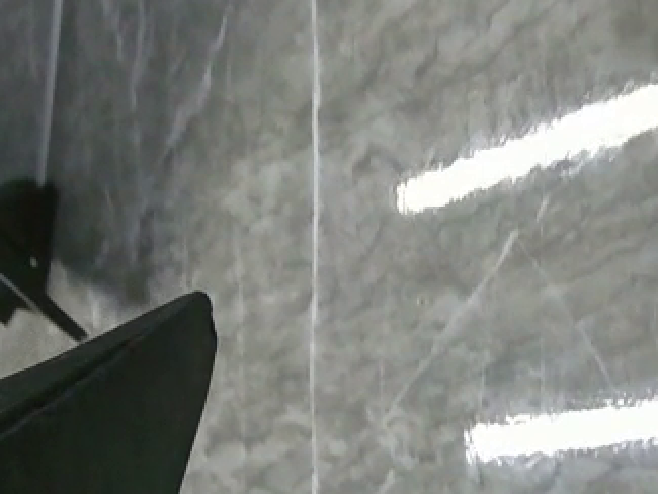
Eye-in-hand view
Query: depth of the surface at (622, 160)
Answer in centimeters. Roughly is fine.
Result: 21 cm
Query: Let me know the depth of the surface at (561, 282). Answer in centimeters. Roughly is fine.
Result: 23 cm
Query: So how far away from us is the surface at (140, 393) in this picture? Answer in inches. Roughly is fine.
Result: 5 in
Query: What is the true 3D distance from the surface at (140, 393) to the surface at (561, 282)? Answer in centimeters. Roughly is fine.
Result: 15 cm
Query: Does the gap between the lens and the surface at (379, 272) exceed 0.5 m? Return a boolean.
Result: False
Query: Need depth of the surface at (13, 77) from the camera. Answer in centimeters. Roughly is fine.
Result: 42 cm
